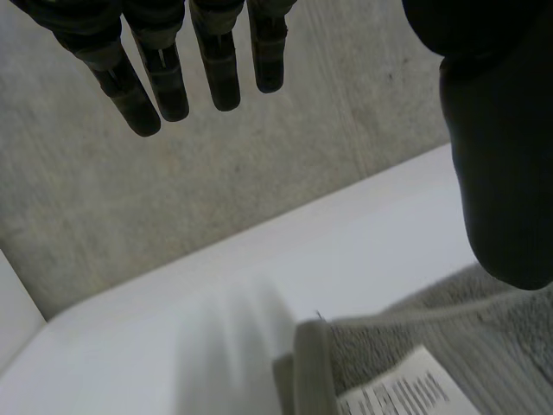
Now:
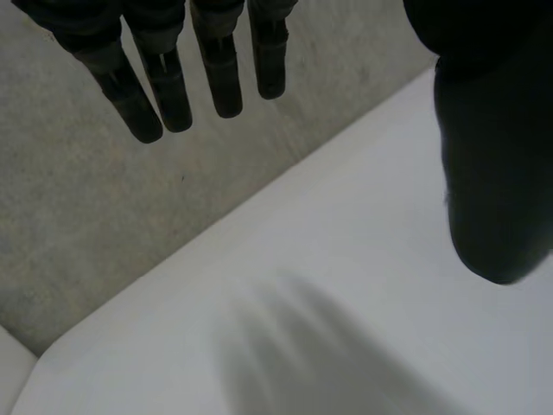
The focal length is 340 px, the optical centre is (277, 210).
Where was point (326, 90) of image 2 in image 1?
[408, 109]
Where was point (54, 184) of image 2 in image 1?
[107, 146]
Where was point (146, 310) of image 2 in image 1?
[166, 301]
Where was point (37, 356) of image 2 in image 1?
[45, 320]
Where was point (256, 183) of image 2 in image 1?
[311, 193]
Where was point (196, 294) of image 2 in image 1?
[226, 296]
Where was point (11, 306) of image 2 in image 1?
[35, 261]
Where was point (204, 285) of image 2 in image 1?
[236, 289]
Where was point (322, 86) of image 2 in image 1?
[406, 104]
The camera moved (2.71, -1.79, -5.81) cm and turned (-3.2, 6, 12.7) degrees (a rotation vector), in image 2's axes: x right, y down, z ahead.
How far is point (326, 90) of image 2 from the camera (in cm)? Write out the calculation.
Same point in image 1: (408, 109)
Lens distortion: small
Corrected for the turn = (408, 109) rotated by (3.2, -6, -12.7) degrees = (344, 69)
Disparity in y = 69 - 90 = -21 px
Pixels from centre = 69 - 210 = -141 px
Depth = (focal length · move down - pixels from centre · move ahead) / disparity = (340 · (-1.79) - (-141) · (-5.81)) / (-21) = (-608.6 - 819.21) / (-21) = -1427.81 / (-21) = 68.0 cm
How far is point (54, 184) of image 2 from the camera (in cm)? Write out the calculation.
Same point in image 1: (107, 146)
Lens distortion: small
Corrected for the turn = (107, 146) rotated by (3.2, -6, -12.7) degrees = (45, 168)
Disparity in y = 168 - 184 = -16 px
Pixels from centre = 168 - 210 = -42 px
Depth = (focal length · move down - pixels from centre · move ahead) / disparity = (340 · (-1.79) - (-42) · (-5.81)) / (-16) = (-608.6 - 244.02) / (-16) = -852.62 / (-16) = 53.3 cm
